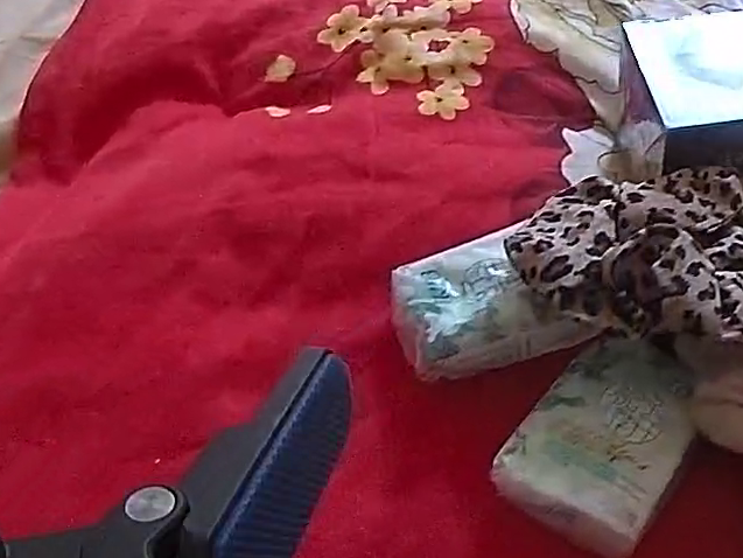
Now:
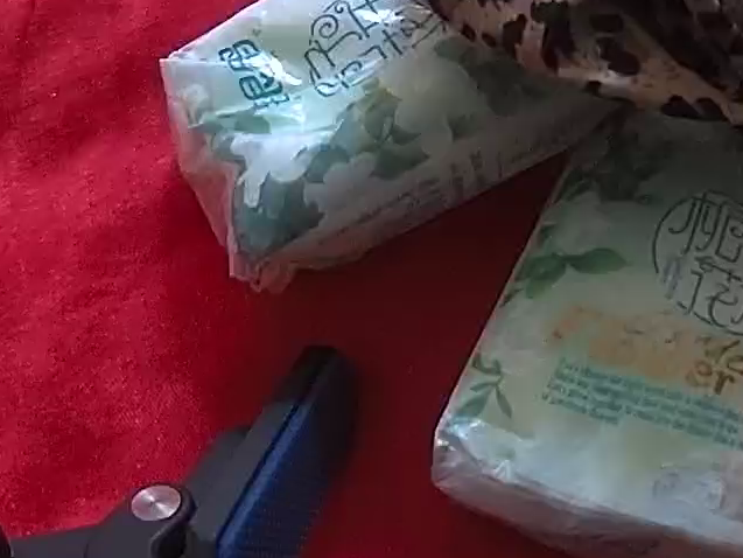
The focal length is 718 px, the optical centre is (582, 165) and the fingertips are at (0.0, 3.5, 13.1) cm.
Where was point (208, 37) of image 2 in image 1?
[414, 265]
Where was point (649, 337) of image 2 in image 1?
[589, 435]
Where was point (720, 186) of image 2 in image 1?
[637, 377]
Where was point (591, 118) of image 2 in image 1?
[584, 335]
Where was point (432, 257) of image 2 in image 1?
[503, 382]
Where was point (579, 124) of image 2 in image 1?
[578, 337]
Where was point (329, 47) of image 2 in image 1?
[473, 282]
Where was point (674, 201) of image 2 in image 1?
[615, 381]
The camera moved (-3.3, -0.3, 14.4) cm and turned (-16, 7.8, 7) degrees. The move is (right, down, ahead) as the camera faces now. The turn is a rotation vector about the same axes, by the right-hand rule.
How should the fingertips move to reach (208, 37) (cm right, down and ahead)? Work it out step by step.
Match in image 1: (414, 265)
Lens distortion: too large to triangulate
Depth by eye ≈ 11.1 cm
Right of the camera ≈ -6.5 cm
Down from the camera ≈ -2.2 cm
Offset = (right, down, depth) − fingertips = (-6.5, -2.2, 11.1) − (0.0, 3.5, 13.1) = (-6.5, -5.7, -2.0) cm
Is that point where the fingertips would close? no
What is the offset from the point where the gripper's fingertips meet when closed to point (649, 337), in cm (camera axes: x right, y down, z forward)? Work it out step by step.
Match in image 1: (589, 435)
Lens distortion: small
Without the rotation = (589, 435) rotated by (16, -7.8, -7) degrees = (512, 227)
Shift in x = 512 − 649 = -137 px
Pixels from centre = 512 − 582 = -70 px
Depth = (focal length × move right − pixels from centre × move ahead) / shift = (718 × (-3.3) − (-70) × 14.4) / (-137) = (-2369.4 − (-1008)) / (-137) = -1361.4 / (-137) = 9.9 cm
Right of the camera = (x − centre x) × depth / focal length = (649 − 582) × 9.9 / 718 = 0.9 cm
Down from the camera = (y − centre y) × depth / focal length = (337 − 165) × 9.9 / 718 = 2.4 cm
Offset = (right, down, depth) − fingertips = (0.9, 2.4, 9.9) − (0.0, 3.5, 13.1) = (0.9, -1.1, -3.2) cm
Is that point where the fingertips would close? no
